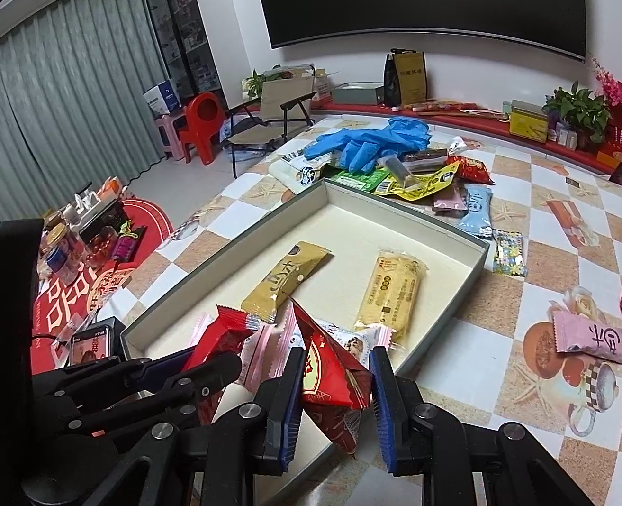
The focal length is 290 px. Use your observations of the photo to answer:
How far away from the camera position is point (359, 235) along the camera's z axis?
0.990ft

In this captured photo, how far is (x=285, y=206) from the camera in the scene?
32.0cm

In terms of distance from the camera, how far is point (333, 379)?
94 millimetres

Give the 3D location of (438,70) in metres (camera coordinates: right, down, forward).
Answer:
(0.640, -0.991, 1.231)

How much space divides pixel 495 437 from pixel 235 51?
2572 mm

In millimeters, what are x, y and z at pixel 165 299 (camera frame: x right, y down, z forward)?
(-144, 42, 259)

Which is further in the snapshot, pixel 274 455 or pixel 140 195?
pixel 140 195

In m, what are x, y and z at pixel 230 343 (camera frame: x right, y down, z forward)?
(-0.052, 0.056, 0.176)

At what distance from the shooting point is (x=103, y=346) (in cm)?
21.4

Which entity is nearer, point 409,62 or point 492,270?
point 492,270

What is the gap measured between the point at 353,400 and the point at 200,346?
11.8 cm

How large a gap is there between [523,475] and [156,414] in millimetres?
137

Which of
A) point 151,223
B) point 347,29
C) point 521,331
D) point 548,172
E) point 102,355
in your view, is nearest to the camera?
point 521,331

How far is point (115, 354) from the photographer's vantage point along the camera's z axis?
22.0 centimetres

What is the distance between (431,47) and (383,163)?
1.338m

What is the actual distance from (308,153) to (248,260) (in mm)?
179

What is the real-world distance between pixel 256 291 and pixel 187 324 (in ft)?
0.279

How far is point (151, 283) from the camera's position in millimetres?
327

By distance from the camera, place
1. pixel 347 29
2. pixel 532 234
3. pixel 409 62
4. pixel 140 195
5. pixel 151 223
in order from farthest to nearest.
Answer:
pixel 140 195, pixel 347 29, pixel 409 62, pixel 151 223, pixel 532 234

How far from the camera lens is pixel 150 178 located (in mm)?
2381

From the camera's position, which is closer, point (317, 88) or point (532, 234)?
point (532, 234)

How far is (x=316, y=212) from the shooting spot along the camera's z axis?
13.82 inches

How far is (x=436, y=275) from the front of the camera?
0.241 m
